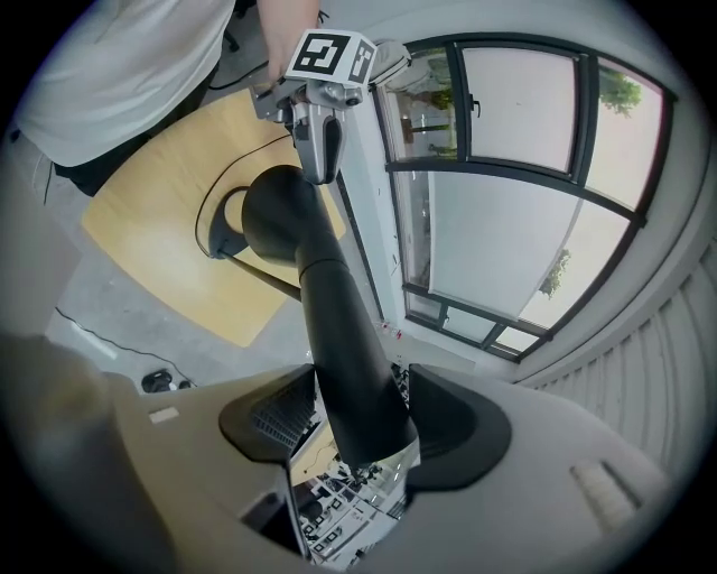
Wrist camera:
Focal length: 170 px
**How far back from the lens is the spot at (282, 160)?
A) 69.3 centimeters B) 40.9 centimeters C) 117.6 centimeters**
B

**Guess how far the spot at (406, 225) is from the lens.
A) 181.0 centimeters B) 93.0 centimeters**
A

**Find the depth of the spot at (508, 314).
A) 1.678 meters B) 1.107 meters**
A

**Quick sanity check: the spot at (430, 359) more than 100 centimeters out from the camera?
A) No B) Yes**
B

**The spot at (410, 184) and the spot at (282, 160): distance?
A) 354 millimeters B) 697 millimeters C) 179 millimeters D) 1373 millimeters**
D

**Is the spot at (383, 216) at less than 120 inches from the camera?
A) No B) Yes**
B

